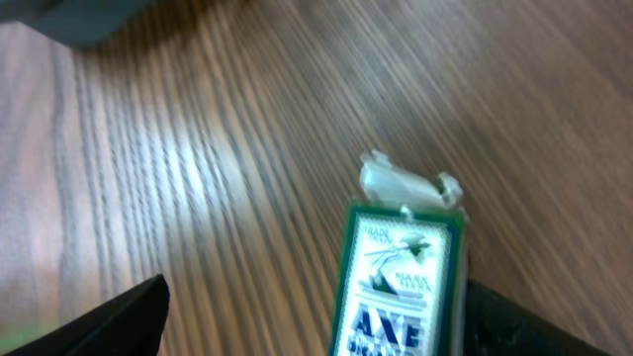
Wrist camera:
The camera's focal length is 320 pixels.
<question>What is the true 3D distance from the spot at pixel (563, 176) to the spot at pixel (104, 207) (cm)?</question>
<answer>18.6 cm</answer>
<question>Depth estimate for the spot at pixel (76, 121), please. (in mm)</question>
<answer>171 mm</answer>
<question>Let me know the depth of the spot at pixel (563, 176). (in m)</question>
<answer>0.097 m</answer>
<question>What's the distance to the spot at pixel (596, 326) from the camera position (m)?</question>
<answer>0.088 m</answer>
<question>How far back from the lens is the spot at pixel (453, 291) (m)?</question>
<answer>0.074 m</answer>
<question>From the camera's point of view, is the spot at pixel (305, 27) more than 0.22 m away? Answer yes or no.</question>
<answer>no</answer>
